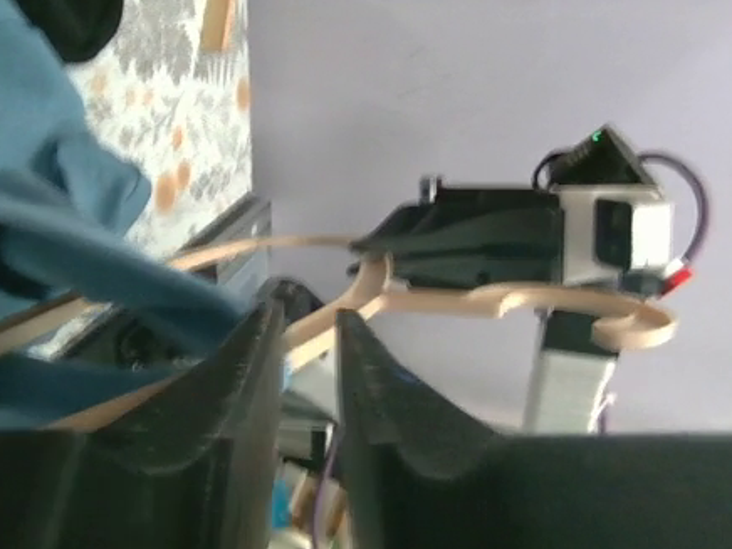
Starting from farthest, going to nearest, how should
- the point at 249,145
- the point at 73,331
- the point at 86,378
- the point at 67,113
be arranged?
the point at 249,145
the point at 73,331
the point at 67,113
the point at 86,378

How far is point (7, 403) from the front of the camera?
191 millimetres

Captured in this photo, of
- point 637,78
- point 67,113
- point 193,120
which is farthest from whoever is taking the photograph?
point 637,78

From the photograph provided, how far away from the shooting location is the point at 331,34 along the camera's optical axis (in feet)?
2.527

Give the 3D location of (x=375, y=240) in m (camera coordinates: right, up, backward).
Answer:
(0.005, 0.020, -0.395)

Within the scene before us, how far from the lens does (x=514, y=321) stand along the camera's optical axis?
873mm

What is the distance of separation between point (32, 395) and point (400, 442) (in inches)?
6.33

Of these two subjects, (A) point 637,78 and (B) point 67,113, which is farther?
(A) point 637,78

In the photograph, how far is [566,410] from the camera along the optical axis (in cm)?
55.1

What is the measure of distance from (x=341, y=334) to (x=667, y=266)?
31.8 centimetres

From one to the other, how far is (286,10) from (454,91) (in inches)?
8.78

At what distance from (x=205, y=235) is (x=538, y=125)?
0.398m

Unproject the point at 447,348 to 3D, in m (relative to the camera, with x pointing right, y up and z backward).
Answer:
(0.109, -0.099, -0.911)

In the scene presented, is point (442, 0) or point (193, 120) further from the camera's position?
point (442, 0)

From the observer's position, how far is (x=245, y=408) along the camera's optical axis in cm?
8.6

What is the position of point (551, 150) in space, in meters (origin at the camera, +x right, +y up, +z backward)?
(0.214, 0.145, -0.774)

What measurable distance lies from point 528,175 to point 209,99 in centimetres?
38.0

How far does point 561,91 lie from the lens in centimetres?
74.6

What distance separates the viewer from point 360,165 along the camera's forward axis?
826 millimetres

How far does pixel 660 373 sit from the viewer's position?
0.860 meters

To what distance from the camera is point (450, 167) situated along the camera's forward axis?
804 millimetres

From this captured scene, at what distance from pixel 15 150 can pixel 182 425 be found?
319mm

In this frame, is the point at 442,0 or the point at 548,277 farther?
the point at 442,0
